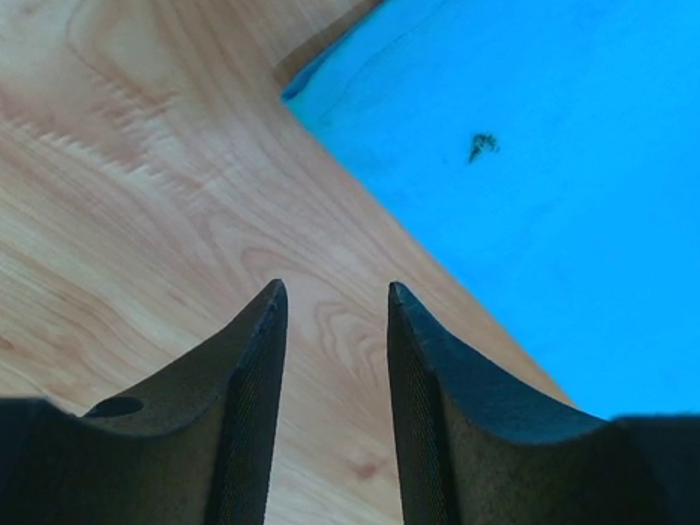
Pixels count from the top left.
With respect to the gripper, is the turquoise cloth at (574, 104) located on the left or on the right?
right
Determine the axial distance between the fingertips and the turquoise cloth at (574, 104). Report lengths in cm. Digits only.
8.6
